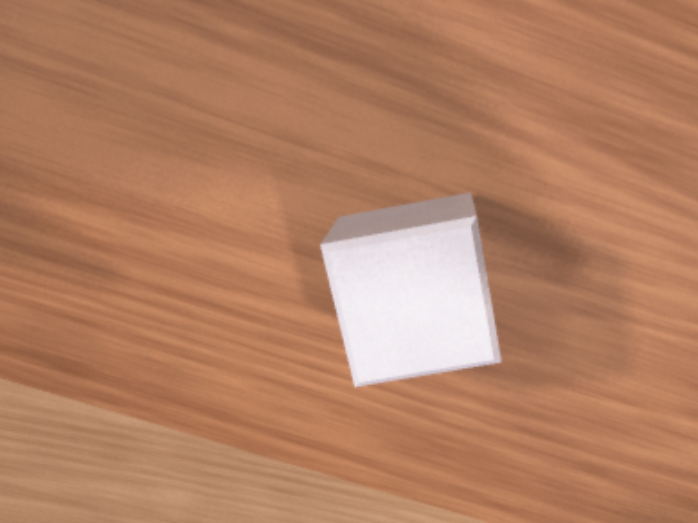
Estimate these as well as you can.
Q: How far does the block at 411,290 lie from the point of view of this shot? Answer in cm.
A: Approximately 13.8 cm
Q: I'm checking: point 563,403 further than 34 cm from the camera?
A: Nope
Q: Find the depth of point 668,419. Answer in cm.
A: Approximately 17.0 cm
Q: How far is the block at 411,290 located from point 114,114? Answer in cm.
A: Approximately 7.8 cm
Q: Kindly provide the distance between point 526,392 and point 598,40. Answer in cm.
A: Approximately 8.3 cm
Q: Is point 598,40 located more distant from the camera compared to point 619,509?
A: Nope
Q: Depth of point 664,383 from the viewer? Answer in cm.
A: Approximately 16.7 cm
